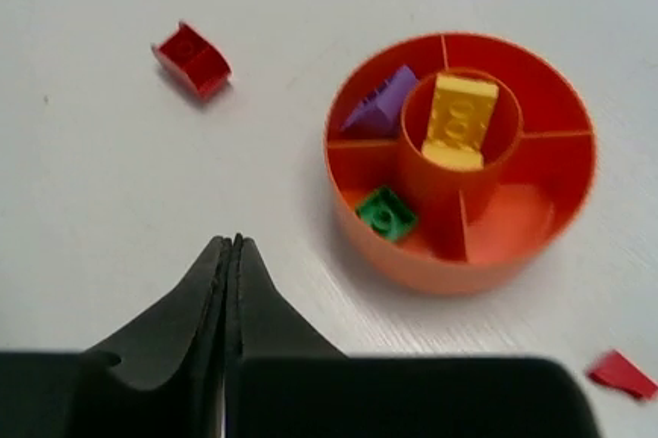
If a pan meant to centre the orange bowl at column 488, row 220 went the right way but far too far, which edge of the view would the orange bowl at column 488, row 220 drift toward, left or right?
Left
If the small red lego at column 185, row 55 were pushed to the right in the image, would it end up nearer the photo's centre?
Yes
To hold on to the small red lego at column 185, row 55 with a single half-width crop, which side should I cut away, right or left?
Right
